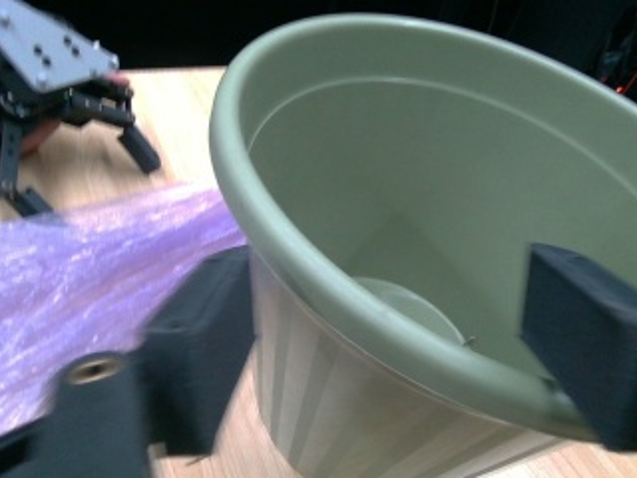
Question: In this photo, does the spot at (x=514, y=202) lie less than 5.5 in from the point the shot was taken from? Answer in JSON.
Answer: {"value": false}

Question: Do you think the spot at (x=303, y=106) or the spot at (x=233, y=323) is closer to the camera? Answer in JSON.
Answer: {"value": "spot at (x=233, y=323)"}

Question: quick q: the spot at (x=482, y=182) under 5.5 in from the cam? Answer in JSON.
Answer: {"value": false}

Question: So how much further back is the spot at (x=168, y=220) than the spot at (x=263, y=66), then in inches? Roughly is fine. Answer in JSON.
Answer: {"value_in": 6}

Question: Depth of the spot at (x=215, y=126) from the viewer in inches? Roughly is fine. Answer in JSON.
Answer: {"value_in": 6}

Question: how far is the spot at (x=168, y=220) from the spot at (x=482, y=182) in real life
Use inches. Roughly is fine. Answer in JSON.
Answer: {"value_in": 9}

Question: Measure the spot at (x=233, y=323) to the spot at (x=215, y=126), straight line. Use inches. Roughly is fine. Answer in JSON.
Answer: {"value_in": 3}

